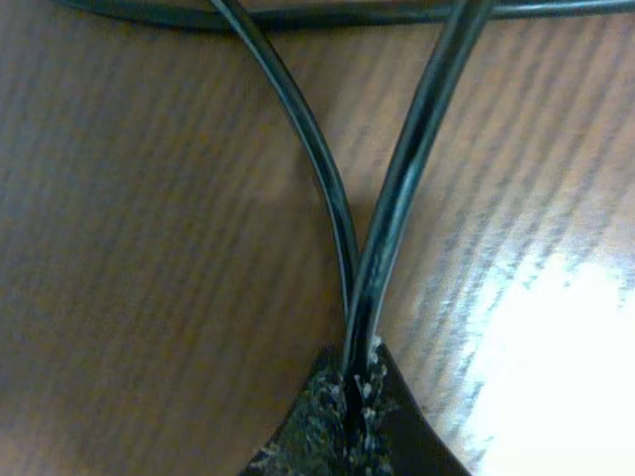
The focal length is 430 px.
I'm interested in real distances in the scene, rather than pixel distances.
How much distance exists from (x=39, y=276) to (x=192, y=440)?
0.06 m

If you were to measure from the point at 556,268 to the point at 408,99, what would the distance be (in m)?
0.05

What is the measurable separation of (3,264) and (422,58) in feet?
0.37

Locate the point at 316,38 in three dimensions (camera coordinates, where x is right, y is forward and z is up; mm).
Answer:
(0, 97, 45)

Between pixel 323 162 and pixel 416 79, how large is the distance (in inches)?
1.09

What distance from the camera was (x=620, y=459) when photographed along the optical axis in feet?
0.30

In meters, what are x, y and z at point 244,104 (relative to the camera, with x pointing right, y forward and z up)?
(-0.017, 0.101, 0.031)

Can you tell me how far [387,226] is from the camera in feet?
0.29

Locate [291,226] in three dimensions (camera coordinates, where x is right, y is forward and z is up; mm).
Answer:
(-6, 100, 3)

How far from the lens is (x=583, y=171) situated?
8.9 cm

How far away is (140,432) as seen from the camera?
109 mm

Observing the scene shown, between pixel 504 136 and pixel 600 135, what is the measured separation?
20 millimetres

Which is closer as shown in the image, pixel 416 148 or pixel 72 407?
pixel 416 148

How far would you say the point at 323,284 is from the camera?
0.327 feet

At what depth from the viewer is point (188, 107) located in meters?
0.10

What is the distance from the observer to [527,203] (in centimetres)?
9.2

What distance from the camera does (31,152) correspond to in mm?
110

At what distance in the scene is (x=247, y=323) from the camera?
103 mm

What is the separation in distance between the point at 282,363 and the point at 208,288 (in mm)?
25
